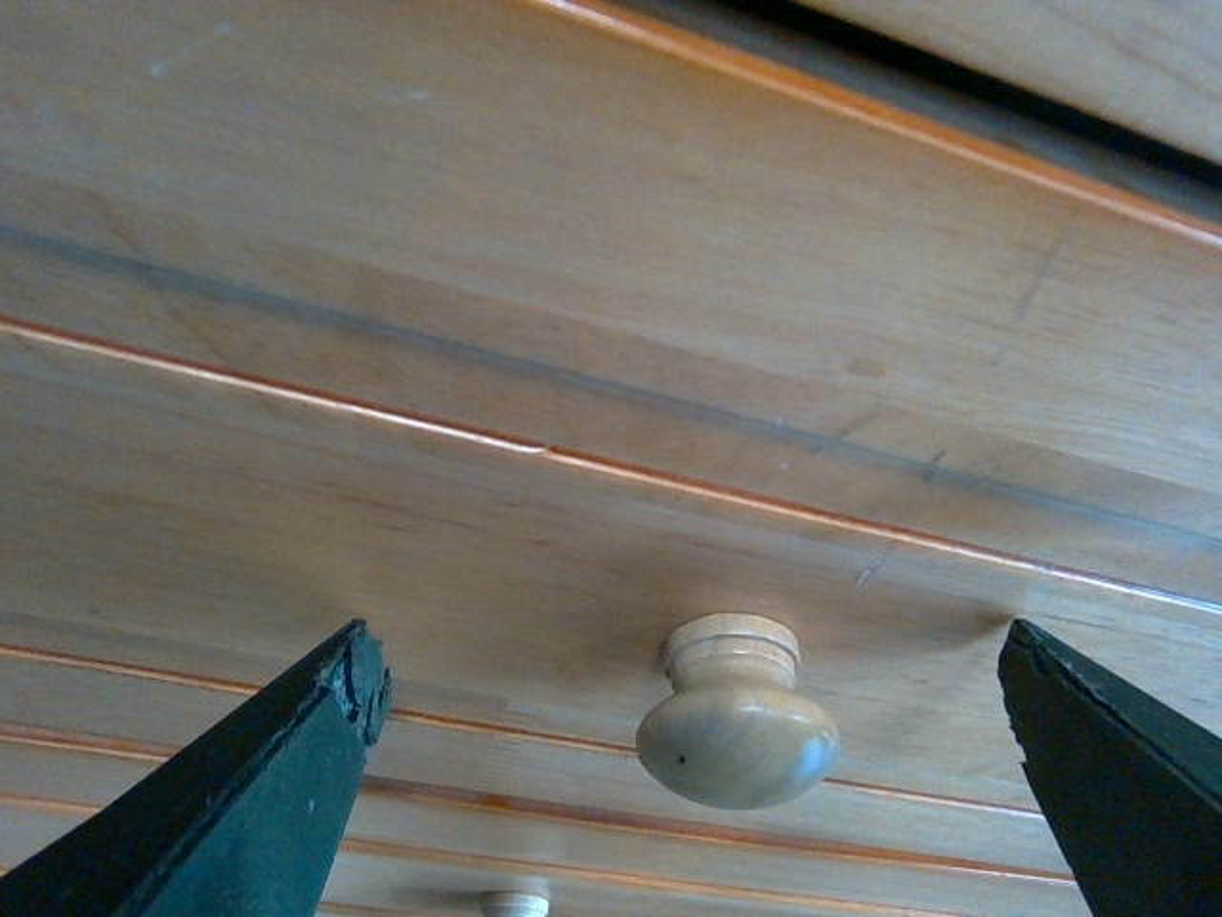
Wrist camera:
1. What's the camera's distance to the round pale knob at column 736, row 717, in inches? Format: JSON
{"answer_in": 3.5}
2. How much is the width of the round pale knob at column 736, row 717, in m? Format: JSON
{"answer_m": 0.021}
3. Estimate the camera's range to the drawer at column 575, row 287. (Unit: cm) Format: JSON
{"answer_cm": 6.3}
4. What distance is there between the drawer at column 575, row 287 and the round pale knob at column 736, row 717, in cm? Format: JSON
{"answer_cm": 5.3}
